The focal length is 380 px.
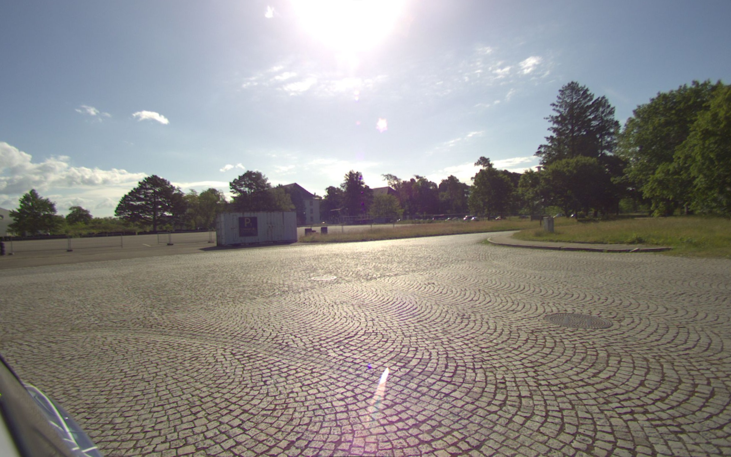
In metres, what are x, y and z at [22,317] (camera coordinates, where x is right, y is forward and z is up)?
(-6.26, 7.05, -1.64)

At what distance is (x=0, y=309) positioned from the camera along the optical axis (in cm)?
800

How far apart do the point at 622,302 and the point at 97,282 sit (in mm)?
13701

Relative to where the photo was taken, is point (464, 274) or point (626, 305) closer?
point (626, 305)

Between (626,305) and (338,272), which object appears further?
(338,272)

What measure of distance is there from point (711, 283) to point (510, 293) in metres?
4.12

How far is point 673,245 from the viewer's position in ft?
46.3

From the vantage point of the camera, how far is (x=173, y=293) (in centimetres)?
909

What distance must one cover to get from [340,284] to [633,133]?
6163 cm

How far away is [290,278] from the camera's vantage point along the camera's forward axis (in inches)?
433

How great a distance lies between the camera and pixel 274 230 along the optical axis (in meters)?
31.2

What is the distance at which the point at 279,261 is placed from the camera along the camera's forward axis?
1644cm

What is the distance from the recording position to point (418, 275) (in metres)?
10.4

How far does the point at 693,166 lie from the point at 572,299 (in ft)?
88.6

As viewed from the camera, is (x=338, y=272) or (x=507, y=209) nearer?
(x=338, y=272)

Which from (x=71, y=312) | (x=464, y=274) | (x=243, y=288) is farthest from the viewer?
(x=464, y=274)

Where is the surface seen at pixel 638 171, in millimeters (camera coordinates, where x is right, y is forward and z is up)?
(40920, 55769, 7913)

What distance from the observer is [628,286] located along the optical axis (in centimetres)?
771

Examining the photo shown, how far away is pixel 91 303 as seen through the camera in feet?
27.0

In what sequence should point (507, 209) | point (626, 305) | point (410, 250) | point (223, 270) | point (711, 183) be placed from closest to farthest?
point (626, 305), point (223, 270), point (410, 250), point (711, 183), point (507, 209)

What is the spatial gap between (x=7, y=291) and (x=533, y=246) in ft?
65.2

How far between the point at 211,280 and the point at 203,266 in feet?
15.5

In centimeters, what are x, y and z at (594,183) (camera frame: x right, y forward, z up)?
(4083, 6600, 740)
